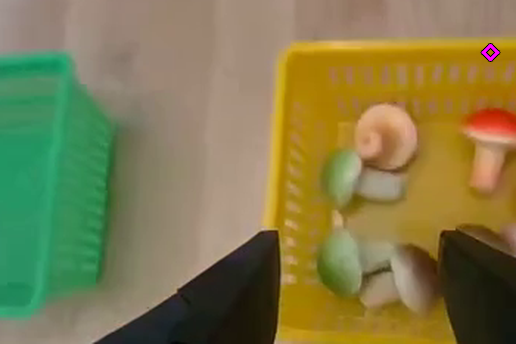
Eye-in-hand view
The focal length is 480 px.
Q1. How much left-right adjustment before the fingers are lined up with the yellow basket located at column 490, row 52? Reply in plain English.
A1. The left/right displacement of the yellow basket located at column 490, row 52 relative to the tool tip is 2.1 in right.

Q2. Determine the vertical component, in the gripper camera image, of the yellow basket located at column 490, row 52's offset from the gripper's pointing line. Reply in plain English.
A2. To bring the jaws onto the yellow basket located at column 490, row 52 vertically in the wrist view, the gripper should travel 1.5 in up.

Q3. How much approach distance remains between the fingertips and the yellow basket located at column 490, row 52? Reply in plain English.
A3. The forward offset of the yellow basket located at column 490, row 52 from the gripper's fingertips along the gripper's pointing direction is 3.4 in.

